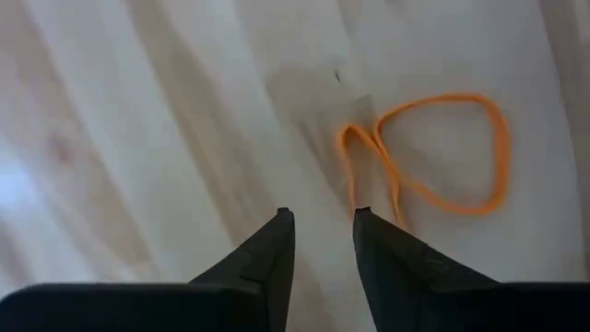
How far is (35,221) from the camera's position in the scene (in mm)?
161

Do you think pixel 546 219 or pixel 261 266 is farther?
pixel 546 219

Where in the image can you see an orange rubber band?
(502,151)

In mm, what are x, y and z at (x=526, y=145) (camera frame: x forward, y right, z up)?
(141, 109, 11)

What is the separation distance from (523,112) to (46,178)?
241 millimetres

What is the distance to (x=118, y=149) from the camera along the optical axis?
151mm

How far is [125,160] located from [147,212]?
2.9 centimetres

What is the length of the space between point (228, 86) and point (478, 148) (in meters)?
0.124

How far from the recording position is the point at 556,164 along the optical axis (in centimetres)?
14.2

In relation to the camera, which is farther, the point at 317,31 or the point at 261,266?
the point at 317,31

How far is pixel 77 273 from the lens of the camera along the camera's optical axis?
0.166 m

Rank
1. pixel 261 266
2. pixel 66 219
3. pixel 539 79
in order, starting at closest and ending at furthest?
pixel 261 266
pixel 539 79
pixel 66 219

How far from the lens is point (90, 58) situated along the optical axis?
14.3 cm

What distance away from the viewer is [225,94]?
0.469ft

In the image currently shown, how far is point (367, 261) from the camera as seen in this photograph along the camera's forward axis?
0.292 ft

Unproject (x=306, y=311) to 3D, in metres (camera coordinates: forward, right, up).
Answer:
(0.164, 0.005, -0.078)

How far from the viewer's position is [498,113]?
0.139 metres

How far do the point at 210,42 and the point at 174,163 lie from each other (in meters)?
0.061
